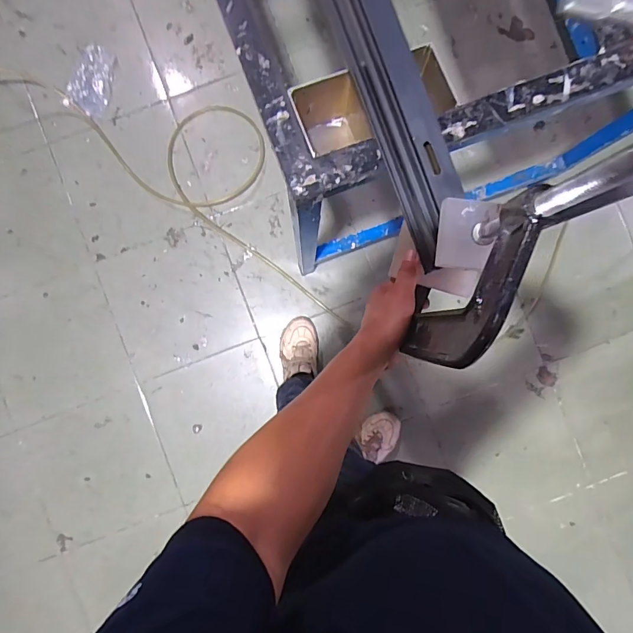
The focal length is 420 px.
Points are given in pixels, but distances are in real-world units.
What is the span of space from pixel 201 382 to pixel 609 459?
1280 millimetres

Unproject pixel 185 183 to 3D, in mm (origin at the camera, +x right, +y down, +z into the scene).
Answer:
(-400, -407, 1291)

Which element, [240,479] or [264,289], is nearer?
[240,479]

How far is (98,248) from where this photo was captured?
1.276 meters

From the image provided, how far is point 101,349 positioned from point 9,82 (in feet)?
2.746

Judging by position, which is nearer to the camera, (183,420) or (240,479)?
(240,479)

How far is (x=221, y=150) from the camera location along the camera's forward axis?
1294 millimetres

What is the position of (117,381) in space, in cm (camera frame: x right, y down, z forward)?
(-60.1, 19.6, 127.8)

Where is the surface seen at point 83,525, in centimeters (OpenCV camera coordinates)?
(-71.3, 63.9, 129.3)

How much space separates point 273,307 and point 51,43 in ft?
3.401

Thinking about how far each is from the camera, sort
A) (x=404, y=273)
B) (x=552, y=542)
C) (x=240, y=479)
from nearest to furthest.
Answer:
(x=240, y=479)
(x=404, y=273)
(x=552, y=542)

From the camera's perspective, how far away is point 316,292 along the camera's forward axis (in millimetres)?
1302

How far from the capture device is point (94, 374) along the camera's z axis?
4.255ft

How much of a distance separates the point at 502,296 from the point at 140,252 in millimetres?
1211

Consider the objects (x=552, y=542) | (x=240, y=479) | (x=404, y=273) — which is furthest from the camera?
(x=552, y=542)

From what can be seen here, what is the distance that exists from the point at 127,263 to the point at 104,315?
0.568 ft

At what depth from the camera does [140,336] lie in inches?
49.83

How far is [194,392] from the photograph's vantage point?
1.289 meters

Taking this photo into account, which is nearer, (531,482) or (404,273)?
(404,273)

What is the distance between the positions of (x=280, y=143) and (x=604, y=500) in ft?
4.750

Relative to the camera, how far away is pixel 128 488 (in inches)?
51.10

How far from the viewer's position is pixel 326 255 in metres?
1.141

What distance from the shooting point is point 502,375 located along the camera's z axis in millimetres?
1299
